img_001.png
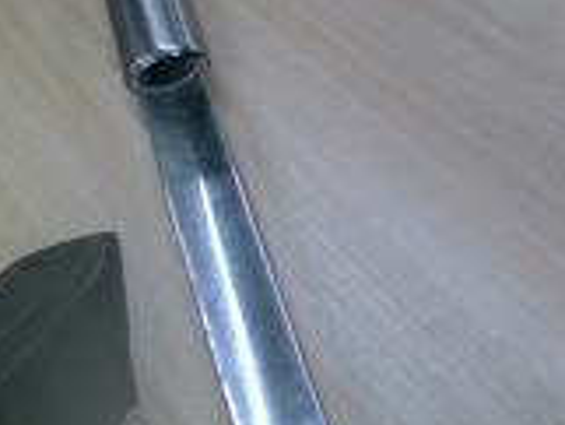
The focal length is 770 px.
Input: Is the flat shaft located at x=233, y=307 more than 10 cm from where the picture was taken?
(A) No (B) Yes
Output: B
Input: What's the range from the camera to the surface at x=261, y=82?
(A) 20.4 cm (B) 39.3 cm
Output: A
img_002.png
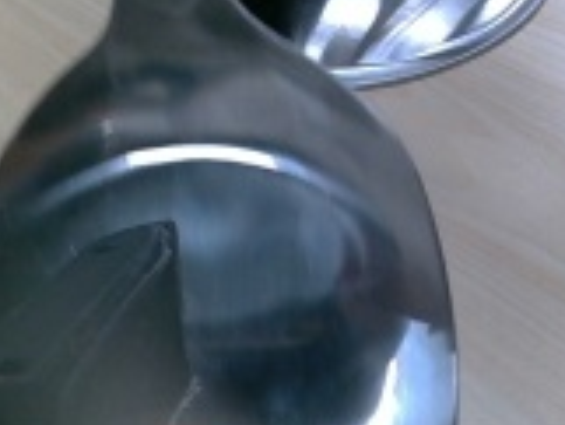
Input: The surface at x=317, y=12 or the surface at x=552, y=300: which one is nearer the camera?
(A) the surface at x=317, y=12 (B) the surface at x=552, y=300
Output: B
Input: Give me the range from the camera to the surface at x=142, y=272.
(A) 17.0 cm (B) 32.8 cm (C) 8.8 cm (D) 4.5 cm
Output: C
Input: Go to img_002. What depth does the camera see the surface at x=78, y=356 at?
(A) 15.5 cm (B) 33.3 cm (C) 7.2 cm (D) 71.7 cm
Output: C
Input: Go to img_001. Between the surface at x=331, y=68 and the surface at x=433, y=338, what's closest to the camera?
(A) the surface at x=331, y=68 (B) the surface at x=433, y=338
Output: B
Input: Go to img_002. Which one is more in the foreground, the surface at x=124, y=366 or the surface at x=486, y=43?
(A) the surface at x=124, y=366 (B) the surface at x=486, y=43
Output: A
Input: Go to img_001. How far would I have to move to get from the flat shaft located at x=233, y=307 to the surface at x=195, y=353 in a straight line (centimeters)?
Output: 1.2 cm.
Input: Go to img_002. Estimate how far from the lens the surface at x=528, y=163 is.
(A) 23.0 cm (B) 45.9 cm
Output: A
